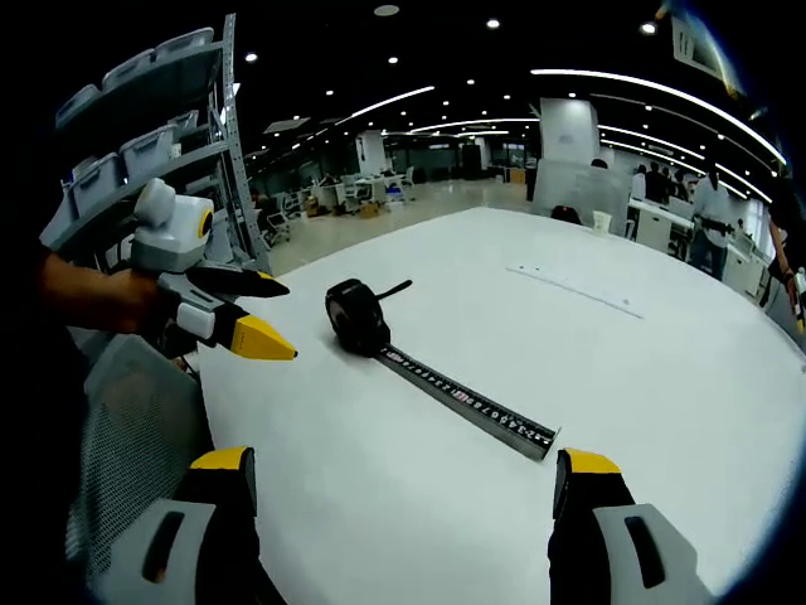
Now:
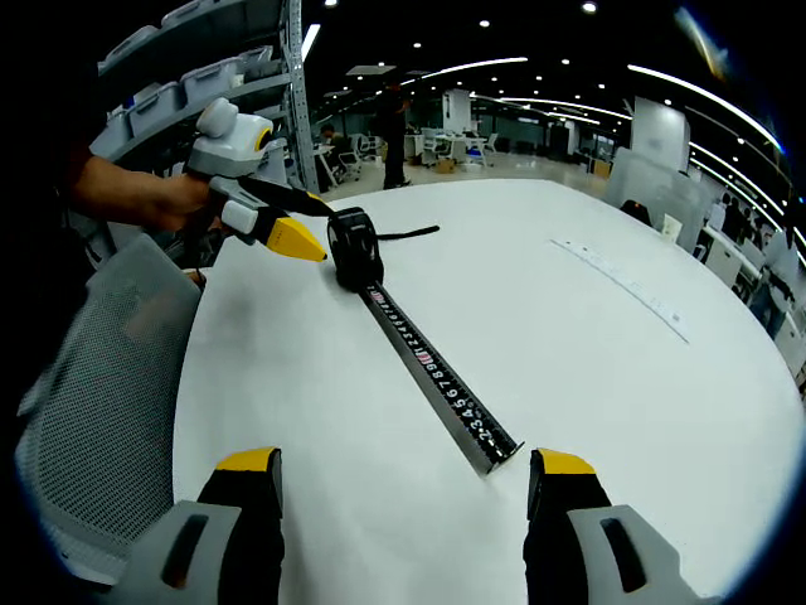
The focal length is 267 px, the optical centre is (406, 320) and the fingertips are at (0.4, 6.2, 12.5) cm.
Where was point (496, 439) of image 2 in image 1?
[540, 433]
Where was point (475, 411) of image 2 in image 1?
[516, 421]
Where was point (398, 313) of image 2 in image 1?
[420, 366]
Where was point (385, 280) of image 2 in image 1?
[393, 340]
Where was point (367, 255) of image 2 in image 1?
[375, 322]
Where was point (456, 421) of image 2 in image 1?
[505, 432]
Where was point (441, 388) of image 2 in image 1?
[485, 414]
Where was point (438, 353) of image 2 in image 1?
[470, 389]
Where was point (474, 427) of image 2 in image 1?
[521, 432]
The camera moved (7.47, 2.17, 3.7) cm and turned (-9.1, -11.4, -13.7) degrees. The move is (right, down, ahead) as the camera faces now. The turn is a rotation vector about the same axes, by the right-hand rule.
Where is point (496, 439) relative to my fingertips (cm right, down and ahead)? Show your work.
Match in image 1: (540, 433)
Lens distortion: too large to triangulate
Depth by eye ≈ 15.2 cm
Right of the camera ≈ 5.8 cm
Down from the camera ≈ 7.6 cm
From the fingertips = (right, down, depth) − fingertips = (5.8, 7.6, 15.2) − (0.4, 6.2, 12.5) = (5.4, 1.4, 2.7) cm
Would the fingertips close on that exact spot? no
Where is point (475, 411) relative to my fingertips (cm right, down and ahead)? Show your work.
Match in image 1: (516, 421)
Lens distortion: too large to triangulate
Depth by eye ≈ 17.1 cm
Right of the camera ≈ 4.7 cm
Down from the camera ≈ 6.2 cm
From the fingertips = (right, down, depth) − fingertips = (4.7, 6.2, 17.1) − (0.4, 6.2, 12.5) = (4.3, 0.0, 4.6) cm
Would the fingertips close on that exact spot? no
